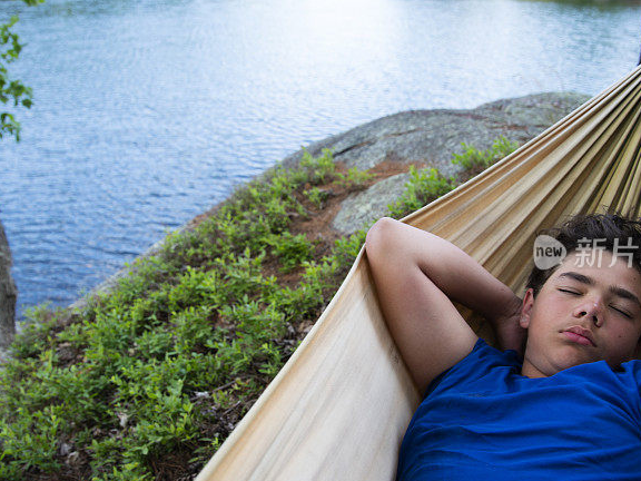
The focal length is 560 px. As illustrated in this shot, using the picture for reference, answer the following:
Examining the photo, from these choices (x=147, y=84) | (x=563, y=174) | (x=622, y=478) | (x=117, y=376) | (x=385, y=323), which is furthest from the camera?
(x=147, y=84)

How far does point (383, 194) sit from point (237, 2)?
863 inches

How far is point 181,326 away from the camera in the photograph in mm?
2680

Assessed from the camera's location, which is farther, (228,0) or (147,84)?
(228,0)

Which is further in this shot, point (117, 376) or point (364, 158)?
point (364, 158)

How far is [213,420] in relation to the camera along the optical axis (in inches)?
84.8

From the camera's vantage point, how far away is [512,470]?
115cm

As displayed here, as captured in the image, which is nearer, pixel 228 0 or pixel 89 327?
pixel 89 327

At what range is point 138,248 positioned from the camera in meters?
6.48

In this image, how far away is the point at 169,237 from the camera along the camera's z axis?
400 centimetres

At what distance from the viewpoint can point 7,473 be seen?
210 cm

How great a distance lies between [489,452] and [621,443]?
27 centimetres

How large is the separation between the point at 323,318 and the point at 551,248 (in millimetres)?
923

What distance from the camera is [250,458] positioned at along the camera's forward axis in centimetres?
99

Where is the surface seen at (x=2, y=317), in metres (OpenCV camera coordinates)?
(-2.36, 0.58, 4.21)

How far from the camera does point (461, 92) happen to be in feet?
33.9

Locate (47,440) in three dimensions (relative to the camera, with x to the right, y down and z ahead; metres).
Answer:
(-1.08, 0.79, 2.23)

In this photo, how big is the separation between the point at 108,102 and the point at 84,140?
1.98 metres

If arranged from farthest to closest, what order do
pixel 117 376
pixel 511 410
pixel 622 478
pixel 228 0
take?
pixel 228 0 > pixel 117 376 > pixel 511 410 > pixel 622 478

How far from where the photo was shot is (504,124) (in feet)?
14.7

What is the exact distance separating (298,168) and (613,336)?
3491 mm

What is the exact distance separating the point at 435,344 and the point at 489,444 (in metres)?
0.33

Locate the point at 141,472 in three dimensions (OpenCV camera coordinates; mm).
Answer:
(-629, 818, 1973)
